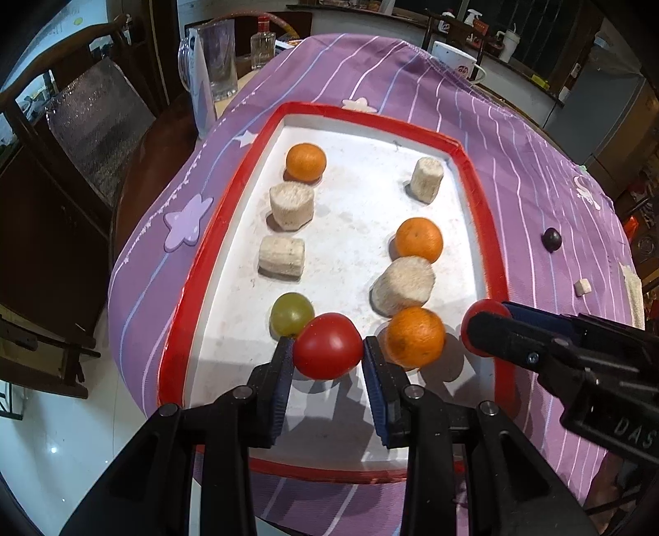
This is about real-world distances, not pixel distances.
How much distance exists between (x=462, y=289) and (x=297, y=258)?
0.422 ft

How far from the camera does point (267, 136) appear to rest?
0.204m

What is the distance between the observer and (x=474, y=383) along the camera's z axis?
14.7 centimetres

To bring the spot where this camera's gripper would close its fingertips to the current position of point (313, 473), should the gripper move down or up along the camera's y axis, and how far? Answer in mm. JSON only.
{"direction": "down", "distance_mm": 62}

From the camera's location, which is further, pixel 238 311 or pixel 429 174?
pixel 429 174

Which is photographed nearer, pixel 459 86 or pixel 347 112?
pixel 347 112

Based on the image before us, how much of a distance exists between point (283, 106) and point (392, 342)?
0.789ft

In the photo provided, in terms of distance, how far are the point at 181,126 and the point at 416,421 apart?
0.430 meters

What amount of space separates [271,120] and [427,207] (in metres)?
0.167

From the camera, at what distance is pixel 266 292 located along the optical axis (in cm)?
16.1

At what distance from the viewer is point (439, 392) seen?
0.143 metres

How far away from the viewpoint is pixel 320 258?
0.175 m

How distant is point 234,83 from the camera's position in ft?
1.079

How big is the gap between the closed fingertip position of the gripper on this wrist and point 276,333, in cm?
2.9

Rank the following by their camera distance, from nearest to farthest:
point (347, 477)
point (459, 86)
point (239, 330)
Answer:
point (347, 477) → point (239, 330) → point (459, 86)

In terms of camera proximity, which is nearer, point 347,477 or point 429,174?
point 347,477

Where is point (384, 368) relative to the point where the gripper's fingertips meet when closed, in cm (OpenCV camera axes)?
(2.2, 0.1, -3.7)

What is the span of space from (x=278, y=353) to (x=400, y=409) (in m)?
0.056

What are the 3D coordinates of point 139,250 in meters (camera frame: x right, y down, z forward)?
(-0.176, -0.025, 0.186)

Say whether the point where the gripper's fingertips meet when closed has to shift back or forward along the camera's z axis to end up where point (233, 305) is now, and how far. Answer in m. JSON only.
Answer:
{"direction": "forward", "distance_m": 0.024}

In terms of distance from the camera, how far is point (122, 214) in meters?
0.211

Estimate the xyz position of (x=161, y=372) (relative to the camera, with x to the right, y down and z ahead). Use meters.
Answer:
(-0.087, 0.050, 0.105)

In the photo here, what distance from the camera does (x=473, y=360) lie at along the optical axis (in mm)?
154

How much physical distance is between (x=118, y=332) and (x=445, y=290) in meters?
0.274

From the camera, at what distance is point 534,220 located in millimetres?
238

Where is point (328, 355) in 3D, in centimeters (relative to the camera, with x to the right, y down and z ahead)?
(0.0, 3.3, 10.6)

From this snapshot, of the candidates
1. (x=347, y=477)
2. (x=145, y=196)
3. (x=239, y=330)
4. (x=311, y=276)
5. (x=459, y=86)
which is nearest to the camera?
(x=347, y=477)
